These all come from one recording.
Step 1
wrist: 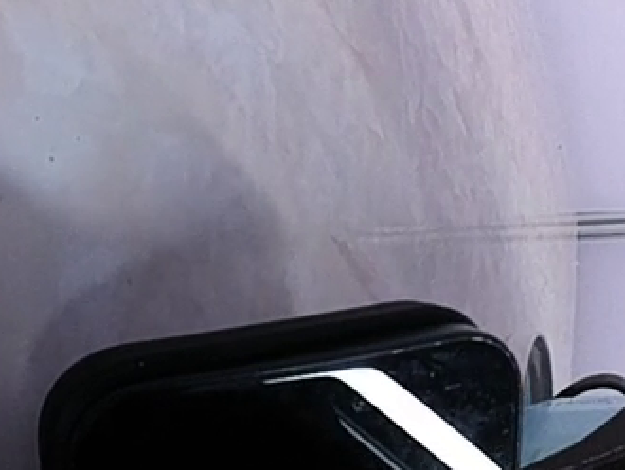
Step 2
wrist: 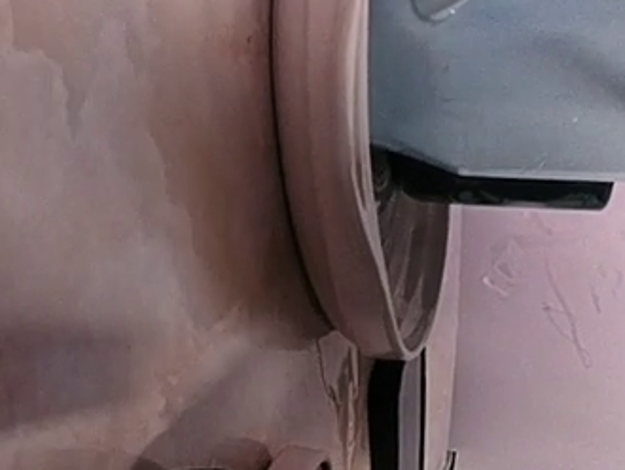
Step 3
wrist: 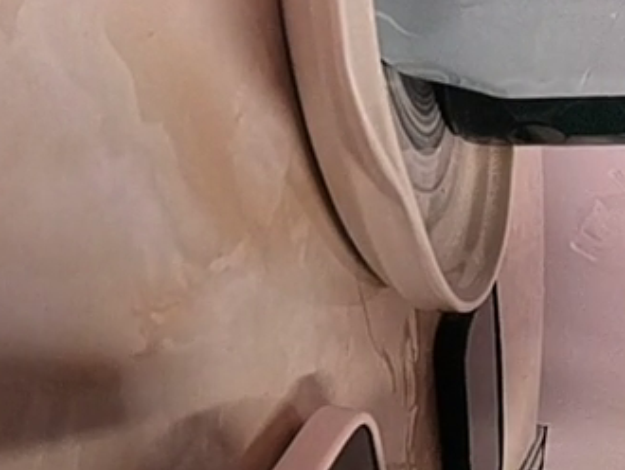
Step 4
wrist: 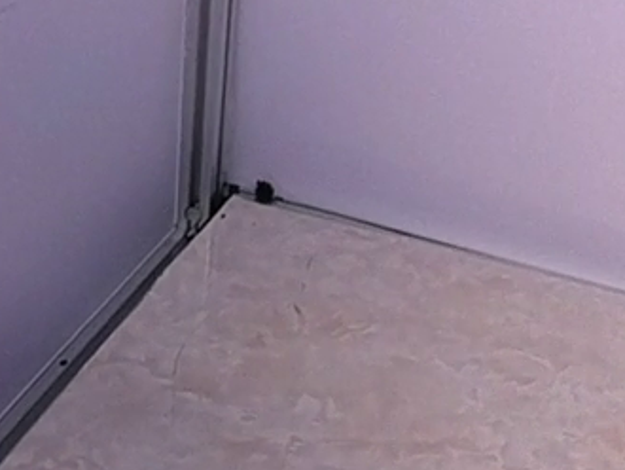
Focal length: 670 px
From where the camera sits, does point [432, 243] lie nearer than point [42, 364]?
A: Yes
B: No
B
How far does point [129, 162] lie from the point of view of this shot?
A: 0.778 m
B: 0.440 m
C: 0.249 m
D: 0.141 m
B
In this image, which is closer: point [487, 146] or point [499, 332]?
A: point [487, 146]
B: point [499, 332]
B
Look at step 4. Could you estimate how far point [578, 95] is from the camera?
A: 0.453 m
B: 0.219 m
A
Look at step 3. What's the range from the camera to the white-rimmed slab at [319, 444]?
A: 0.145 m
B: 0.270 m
A
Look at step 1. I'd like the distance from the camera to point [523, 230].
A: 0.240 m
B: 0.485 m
B
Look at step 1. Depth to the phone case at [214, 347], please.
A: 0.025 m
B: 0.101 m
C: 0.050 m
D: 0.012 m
B
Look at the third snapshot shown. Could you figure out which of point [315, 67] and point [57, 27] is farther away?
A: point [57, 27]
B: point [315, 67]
B
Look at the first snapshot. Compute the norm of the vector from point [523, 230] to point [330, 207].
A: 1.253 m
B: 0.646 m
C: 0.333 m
C
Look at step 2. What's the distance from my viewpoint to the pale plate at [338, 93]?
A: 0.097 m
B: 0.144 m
B
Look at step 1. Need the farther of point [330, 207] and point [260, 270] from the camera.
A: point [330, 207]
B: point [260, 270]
A
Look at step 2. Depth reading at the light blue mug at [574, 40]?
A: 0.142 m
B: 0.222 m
A
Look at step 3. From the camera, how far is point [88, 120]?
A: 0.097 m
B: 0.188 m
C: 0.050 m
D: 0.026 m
A
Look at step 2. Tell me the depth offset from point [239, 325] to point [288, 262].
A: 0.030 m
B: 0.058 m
A
